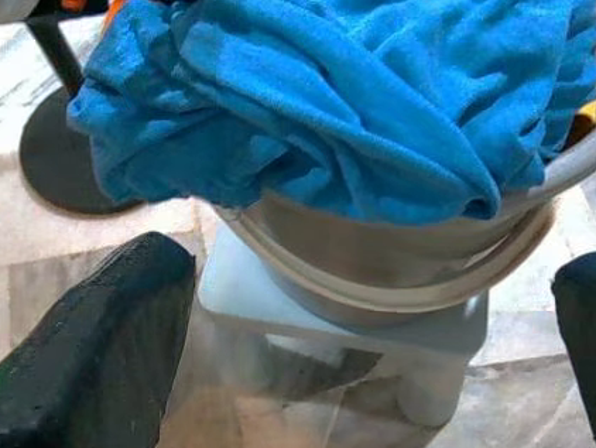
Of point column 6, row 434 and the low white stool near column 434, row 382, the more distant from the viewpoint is the low white stool near column 434, row 382.
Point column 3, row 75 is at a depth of 110.8 cm.
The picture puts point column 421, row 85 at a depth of 23.7 cm.
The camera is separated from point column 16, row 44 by 114.2 cm.
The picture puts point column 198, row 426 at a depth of 79.2 cm.
